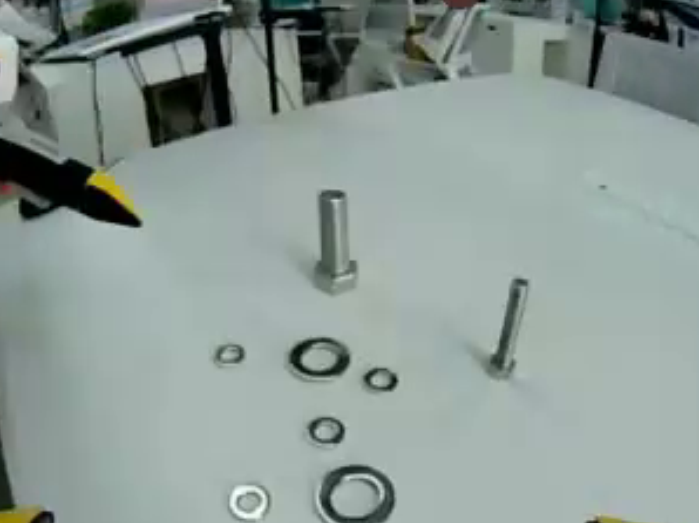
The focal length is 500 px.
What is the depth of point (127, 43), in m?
0.653
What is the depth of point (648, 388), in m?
0.235
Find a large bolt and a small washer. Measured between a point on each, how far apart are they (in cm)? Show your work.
Large bolt: pixel (334, 273), depth ≈ 33.1 cm
Small washer: pixel (249, 498), depth ≈ 21.3 cm
Offset in the image plane ≈ 11.8 cm
Depth offset = 33.1 - 21.3 = 11.8 cm
Total distance = √(offset in the image plane² + depth offset²) = √(11.8² + 11.8²) = 16.7 cm
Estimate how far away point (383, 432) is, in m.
0.238
